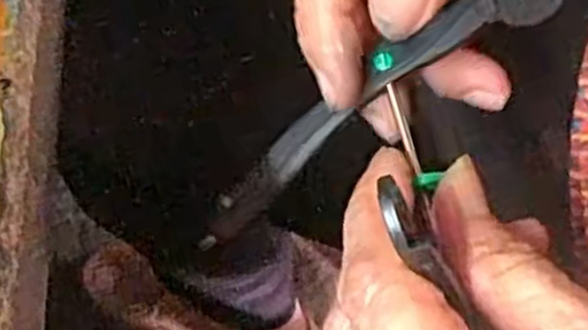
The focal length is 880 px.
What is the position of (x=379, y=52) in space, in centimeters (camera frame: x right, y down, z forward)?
(2.2, -3.0, 23.3)

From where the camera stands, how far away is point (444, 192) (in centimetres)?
21.2

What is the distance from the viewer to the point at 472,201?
21.0 centimetres

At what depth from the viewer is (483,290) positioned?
0.651 feet

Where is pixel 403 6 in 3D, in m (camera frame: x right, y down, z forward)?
(0.028, -0.041, 0.226)

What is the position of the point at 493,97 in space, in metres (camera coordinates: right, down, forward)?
(0.057, -0.020, 0.256)

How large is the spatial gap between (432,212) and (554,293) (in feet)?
0.112

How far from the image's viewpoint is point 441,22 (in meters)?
0.233

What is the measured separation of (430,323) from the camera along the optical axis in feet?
0.584

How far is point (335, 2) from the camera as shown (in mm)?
219

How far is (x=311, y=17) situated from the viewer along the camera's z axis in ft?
0.732

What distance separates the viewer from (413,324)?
0.178 meters

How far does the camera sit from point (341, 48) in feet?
0.721
